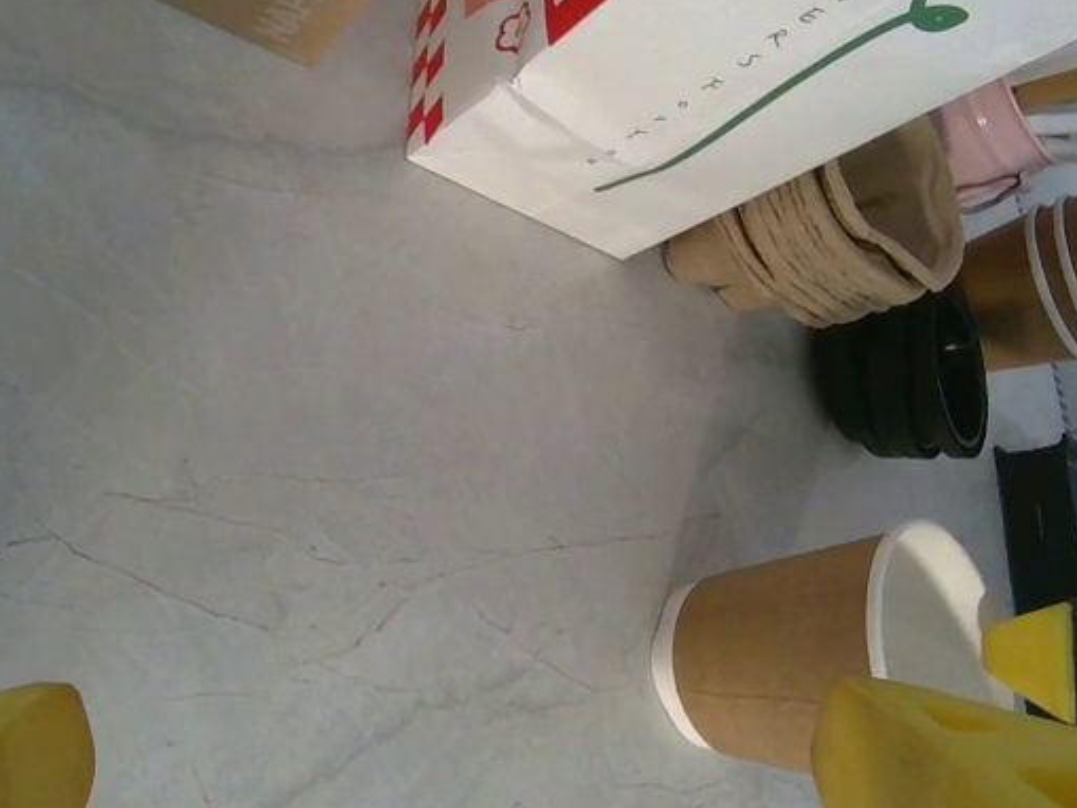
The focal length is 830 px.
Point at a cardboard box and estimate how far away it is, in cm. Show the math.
Pixel: (635, 64)
Opposite edges: (413, 79), (993, 79)
Size in the image = 993 - 413 = 580 px
Physical size ~ 18.2 cm
Depth = focal length * physical size / size in the image = 830 * 18.2 / 580 = 26.0 cm
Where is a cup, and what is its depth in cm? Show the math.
Pixel: (754, 641)
Opposite edges: (662, 699), (981, 612)
Size in the image = sqrt((981 - 662)**2 + (699 - 612)**2) = 331 px
Physical size ~ 11.2 cm
Depth = focal length * physical size / size in the image = 830 * 11.2 / 331 = 28.1 cm
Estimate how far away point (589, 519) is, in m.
0.306
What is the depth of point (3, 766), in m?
0.077
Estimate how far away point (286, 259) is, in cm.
25.3
